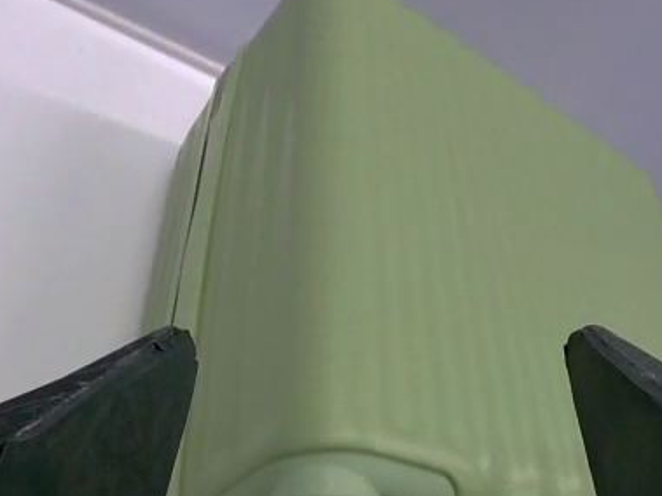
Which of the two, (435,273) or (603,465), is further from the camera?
(435,273)

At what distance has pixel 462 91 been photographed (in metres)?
0.465

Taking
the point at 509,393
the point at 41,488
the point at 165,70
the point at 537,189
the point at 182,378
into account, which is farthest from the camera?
the point at 165,70

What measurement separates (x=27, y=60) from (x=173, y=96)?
0.129 metres

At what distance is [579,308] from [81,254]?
13.88 inches

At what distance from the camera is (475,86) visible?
484mm

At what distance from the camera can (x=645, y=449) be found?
99mm

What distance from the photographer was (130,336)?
497 millimetres

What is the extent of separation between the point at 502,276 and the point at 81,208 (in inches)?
13.22

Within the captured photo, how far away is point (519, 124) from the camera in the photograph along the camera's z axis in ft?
1.601

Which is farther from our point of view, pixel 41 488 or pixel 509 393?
pixel 509 393

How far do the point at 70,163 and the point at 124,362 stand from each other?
473 mm

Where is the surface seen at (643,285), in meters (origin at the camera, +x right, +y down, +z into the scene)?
(0.218, 0.027, 0.450)

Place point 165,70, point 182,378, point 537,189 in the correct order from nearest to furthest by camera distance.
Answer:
point 182,378
point 537,189
point 165,70

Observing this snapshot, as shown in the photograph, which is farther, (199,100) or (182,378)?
(199,100)

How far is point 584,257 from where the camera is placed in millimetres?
427

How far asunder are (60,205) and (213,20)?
294 mm

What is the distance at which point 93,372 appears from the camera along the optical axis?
4.66 inches

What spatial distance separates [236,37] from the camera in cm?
74.1

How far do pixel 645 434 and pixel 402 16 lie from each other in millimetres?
432

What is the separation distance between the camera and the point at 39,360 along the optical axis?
45.3cm

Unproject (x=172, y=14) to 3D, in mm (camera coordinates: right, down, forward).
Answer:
(-161, -237, 719)

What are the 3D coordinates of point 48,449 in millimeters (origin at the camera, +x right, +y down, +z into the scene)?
(-38, 27, 95)
